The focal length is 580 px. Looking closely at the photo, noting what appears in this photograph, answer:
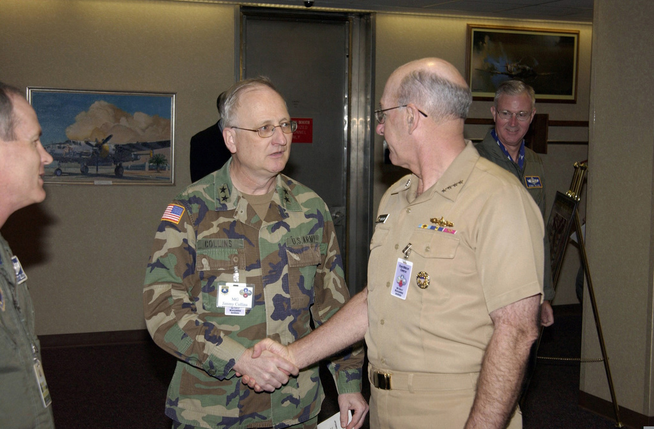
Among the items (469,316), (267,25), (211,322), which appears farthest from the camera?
(267,25)

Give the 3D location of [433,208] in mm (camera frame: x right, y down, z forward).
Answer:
(322, -18, 1741)

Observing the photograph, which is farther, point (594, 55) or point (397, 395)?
point (594, 55)

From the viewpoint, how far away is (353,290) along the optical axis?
636cm

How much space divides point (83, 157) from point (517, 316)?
5.07 meters

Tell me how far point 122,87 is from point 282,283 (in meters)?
4.23

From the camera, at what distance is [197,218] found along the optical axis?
210 cm

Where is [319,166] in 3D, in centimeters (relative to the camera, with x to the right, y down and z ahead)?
(-9, -52, 624)

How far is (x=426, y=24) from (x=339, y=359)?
4.87 metres

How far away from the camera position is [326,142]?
20.5 feet

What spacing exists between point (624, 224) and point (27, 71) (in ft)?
17.3

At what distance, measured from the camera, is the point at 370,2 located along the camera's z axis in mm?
5578

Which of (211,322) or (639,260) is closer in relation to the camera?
(211,322)

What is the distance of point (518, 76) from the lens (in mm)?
6484

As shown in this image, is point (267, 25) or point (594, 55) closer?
point (594, 55)

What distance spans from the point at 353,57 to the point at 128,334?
147 inches

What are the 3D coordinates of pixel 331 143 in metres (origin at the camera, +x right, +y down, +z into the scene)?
(0.05, -0.77, 6.26)

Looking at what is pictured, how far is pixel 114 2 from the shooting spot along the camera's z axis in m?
5.55

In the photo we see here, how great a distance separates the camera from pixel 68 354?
5441 mm

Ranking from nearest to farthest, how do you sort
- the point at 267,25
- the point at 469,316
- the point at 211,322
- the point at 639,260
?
the point at 469,316, the point at 211,322, the point at 639,260, the point at 267,25

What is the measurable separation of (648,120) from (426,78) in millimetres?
2778

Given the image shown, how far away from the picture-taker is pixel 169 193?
5.82 metres

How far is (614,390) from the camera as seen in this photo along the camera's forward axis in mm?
4020
